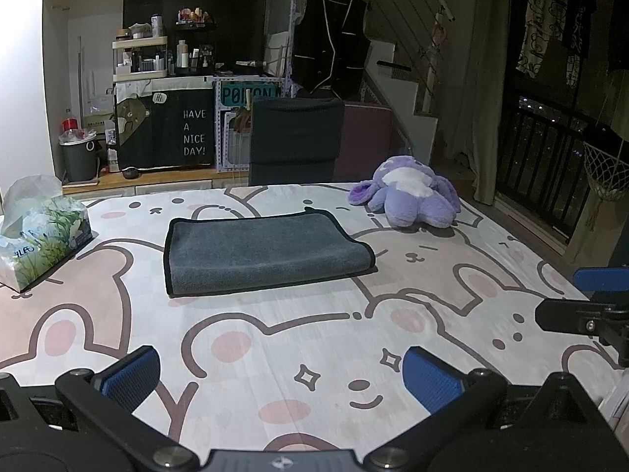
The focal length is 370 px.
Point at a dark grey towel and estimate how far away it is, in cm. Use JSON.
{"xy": [209, 256], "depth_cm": 53.0}
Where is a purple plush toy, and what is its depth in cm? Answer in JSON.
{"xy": [404, 187], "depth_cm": 68.1}
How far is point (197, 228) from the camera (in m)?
0.602
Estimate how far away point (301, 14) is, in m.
1.774
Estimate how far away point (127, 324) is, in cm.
41.9
